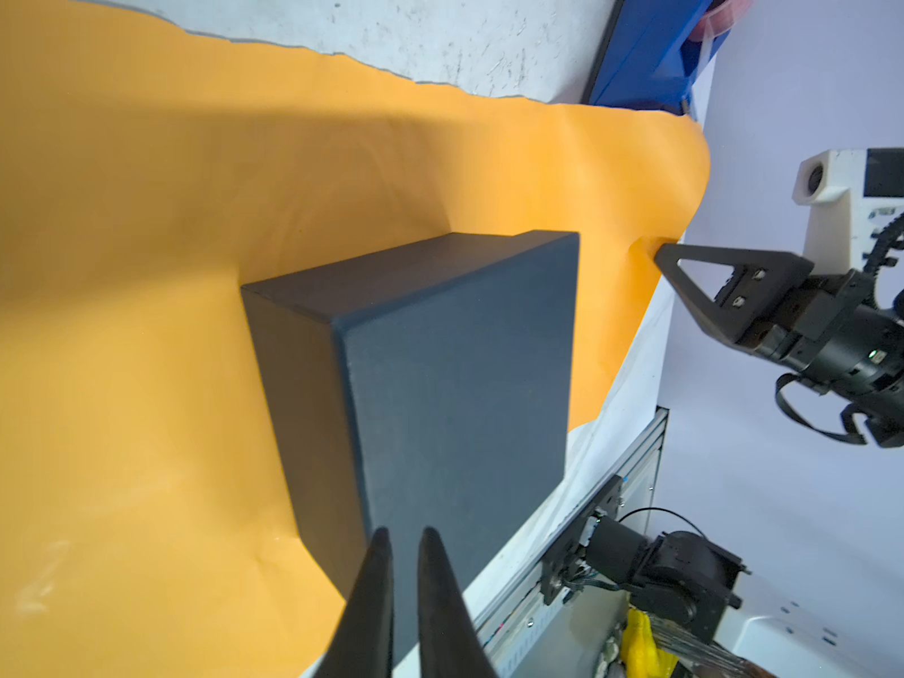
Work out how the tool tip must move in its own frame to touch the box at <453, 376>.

right: 16 mm / up: 17 mm / forward: 50 mm

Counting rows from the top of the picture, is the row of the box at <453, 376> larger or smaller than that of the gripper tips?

smaller

